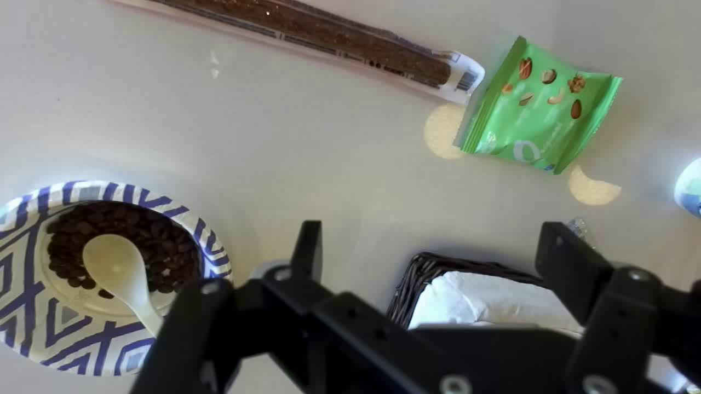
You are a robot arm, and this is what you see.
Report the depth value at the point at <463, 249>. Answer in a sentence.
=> The z-distance from the camera to the point at <463, 249> is 36.8 centimetres.
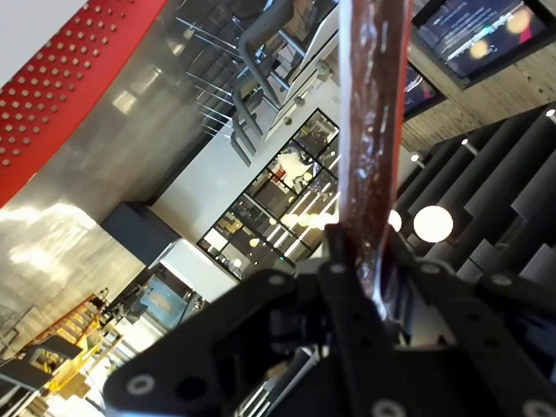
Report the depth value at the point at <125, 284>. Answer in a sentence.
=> The z-distance from the camera to the point at <125, 284> is 619.1 centimetres.
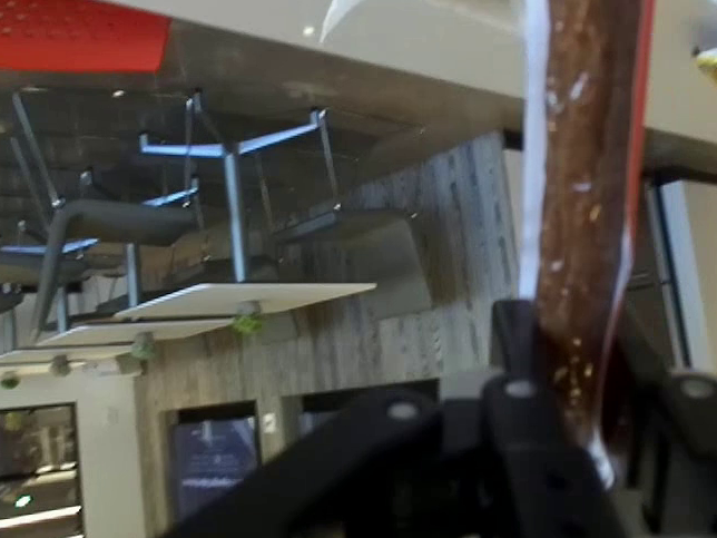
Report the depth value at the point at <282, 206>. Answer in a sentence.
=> The z-distance from the camera to the point at <282, 206> is 391.2 centimetres.
